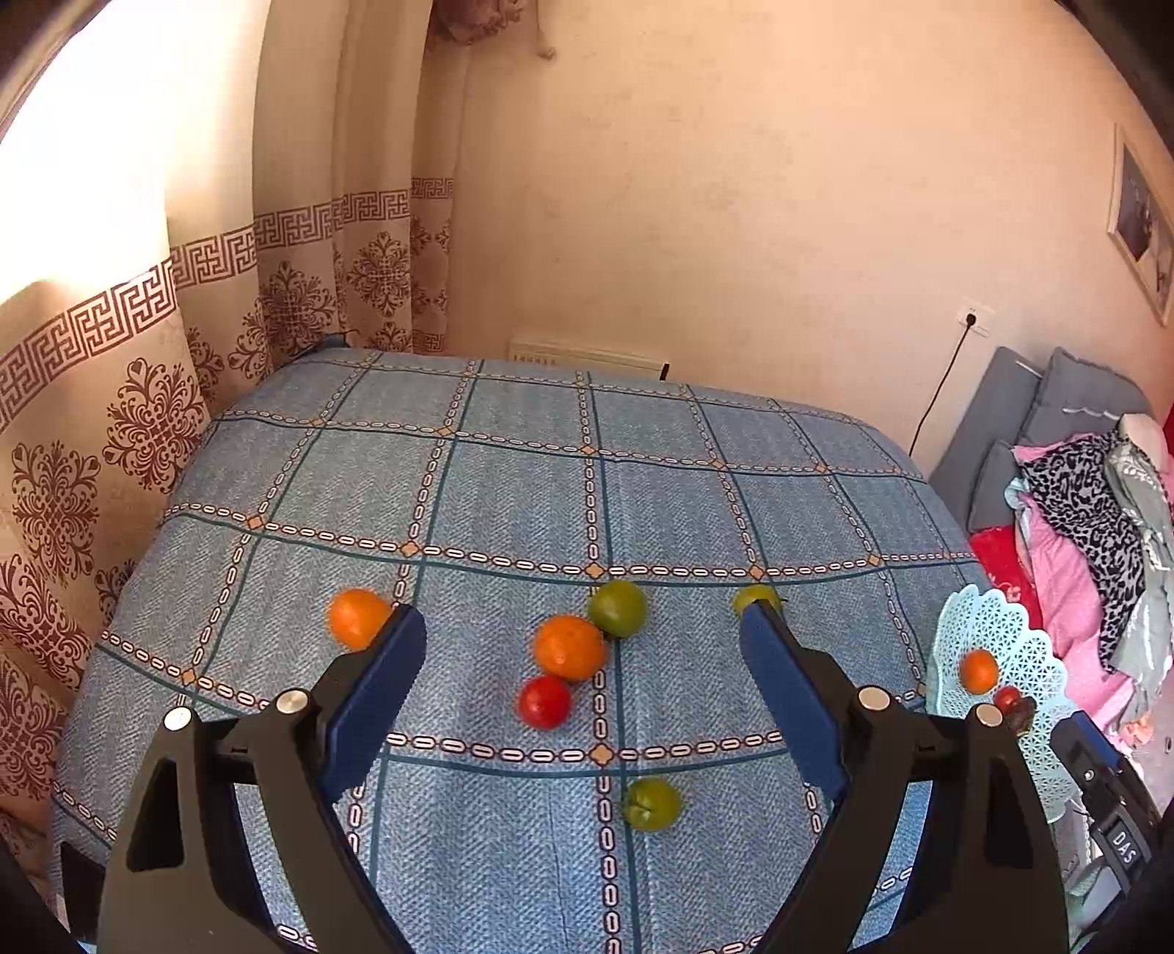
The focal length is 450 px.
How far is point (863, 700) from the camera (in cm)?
6.7
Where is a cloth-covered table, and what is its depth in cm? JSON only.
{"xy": [514, 485], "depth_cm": 35.5}
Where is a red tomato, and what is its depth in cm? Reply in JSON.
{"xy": [545, 701], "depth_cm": 21.5}
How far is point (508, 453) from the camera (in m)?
0.38
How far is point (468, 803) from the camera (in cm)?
18.0
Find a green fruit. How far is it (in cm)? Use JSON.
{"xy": [618, 607], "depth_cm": 26.1}
